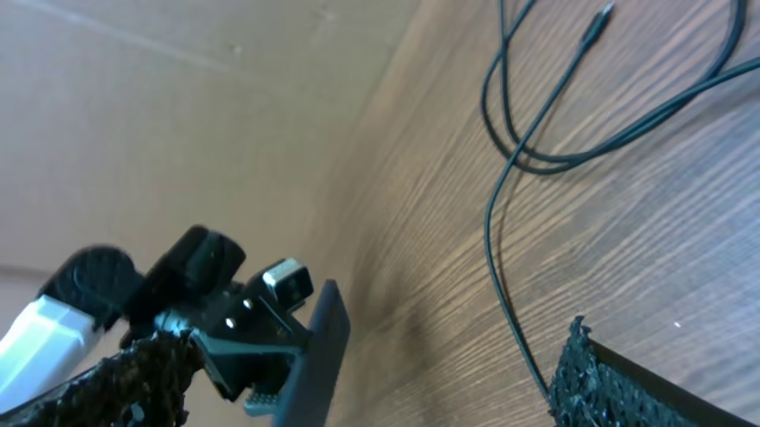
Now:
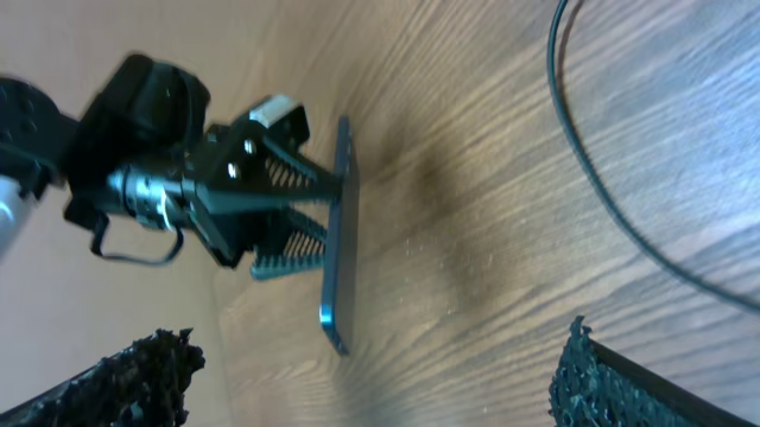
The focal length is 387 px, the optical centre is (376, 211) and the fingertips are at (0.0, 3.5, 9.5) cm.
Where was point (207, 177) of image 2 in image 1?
[209, 326]
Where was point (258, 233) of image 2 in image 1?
[258, 372]
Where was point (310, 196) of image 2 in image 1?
[286, 346]
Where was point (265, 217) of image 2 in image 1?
[266, 359]
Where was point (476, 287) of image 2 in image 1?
out of view
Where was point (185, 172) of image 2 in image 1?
[199, 320]
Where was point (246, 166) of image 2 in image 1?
[243, 319]
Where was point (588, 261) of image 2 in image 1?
out of view
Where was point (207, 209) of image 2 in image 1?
[207, 350]
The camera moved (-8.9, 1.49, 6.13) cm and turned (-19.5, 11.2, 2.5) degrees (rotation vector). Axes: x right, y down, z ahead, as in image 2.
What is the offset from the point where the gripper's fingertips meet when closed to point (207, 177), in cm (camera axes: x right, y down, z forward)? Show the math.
In image 1: (209, 326)
Lens distortion: small
Corrected for the turn = (209, 326) rotated by (19.5, -11.2, -2.5) degrees = (123, 205)
Disparity in x = 123 - 207 = -84 px
Pixels from centre = 123 - 376 = -253 px
Depth = (focal length * move right - pixels from centre * move ahead) / disparity = (387 * (-8.9) - (-253) * 6.13) / (-84) = (-3444.3 - (-1550.89)) / (-84) = -1893.41 / (-84) = 22.5 cm
Right of the camera = (x - centre x) * depth / focal length = (207 - 376) * 22.5 / 387 = -9.8 cm
Down from the camera = (y - centre y) * depth / focal length = (177 - 211) * 22.5 / 387 = -2.0 cm
From the fingertips = (right, down, depth) - fingertips = (-9.8, -2.0, 22.5) - (0.0, 3.5, 9.5) = (-9.8, -5.5, 13.0) cm
Between the fingers? no
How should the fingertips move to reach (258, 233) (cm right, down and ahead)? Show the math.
In image 1: (258, 372)
Lens distortion: small
Corrected for the turn = (258, 372) rotated by (19.5, -11.2, -2.5) degrees = (187, 245)
Disparity in x = 187 - 258 = -71 px
Pixels from centre = 187 - 376 = -189 px
Depth = (focal length * move right - pixels from centre * move ahead) / disparity = (387 * (-8.9) - (-189) * 6.13) / (-71) = (-3444.3 - (-1158.57)) / (-71) = -2285.73 / (-71) = 32.2 cm
Right of the camera = (x - centre x) * depth / focal length = (258 - 376) * 32.2 / 387 = -9.8 cm
Down from the camera = (y - centre y) * depth / focal length = (233 - 211) * 32.2 / 387 = 1.8 cm
From the fingertips = (right, down, depth) - fingertips = (-9.8, 1.8, 32.2) - (0.0, 3.5, 9.5) = (-9.8, -1.7, 22.7) cm
Between the fingers? no
